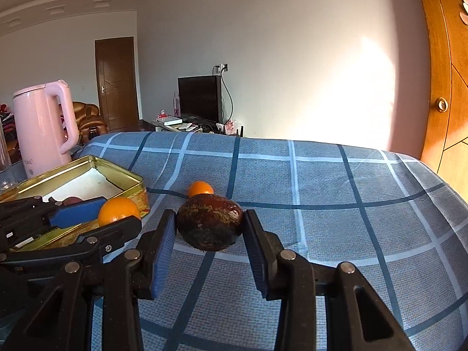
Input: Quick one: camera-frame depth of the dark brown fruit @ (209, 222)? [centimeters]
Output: 10.7 centimeters
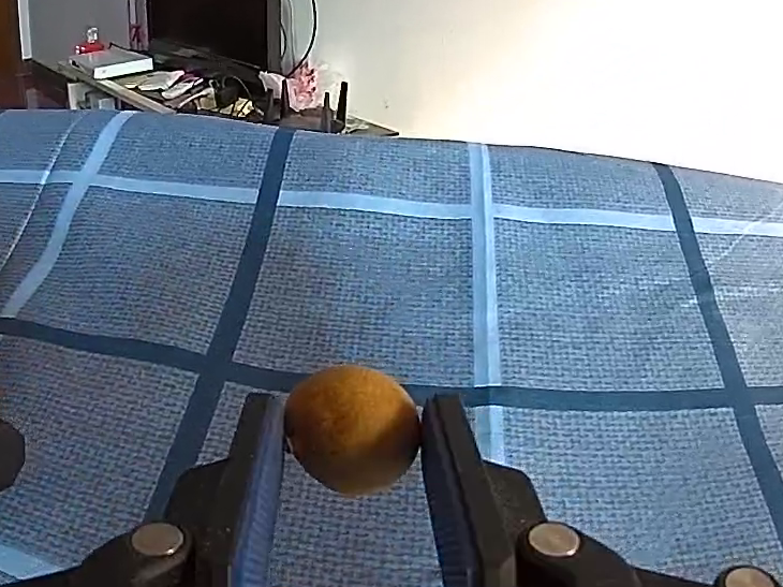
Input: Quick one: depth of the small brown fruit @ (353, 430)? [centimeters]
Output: 11.6 centimeters
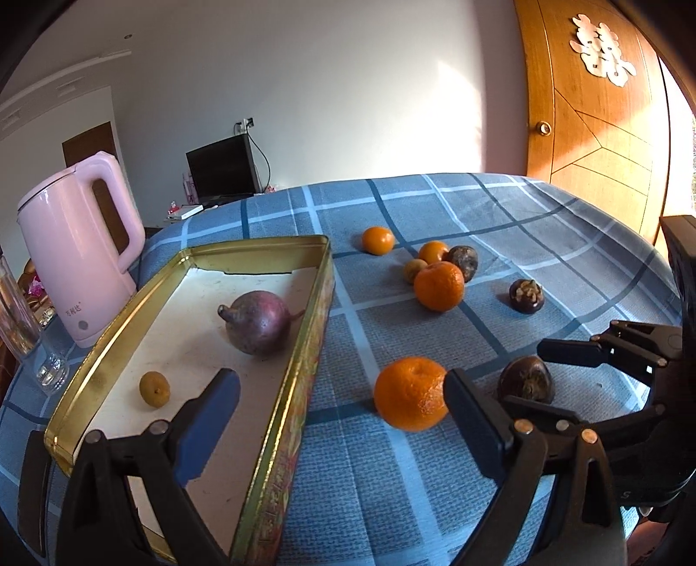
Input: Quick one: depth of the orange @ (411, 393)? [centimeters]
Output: 13.1 centimeters
